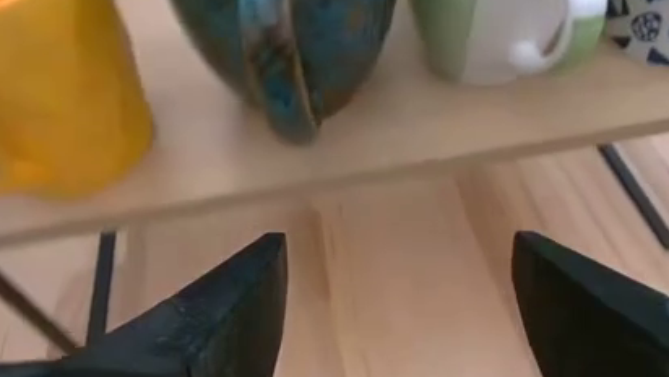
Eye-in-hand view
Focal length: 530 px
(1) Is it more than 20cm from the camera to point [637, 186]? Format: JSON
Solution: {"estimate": true}
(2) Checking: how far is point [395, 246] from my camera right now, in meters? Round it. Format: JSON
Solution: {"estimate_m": 0.38}
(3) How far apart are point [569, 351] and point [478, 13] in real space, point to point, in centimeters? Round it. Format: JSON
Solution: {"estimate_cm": 17}
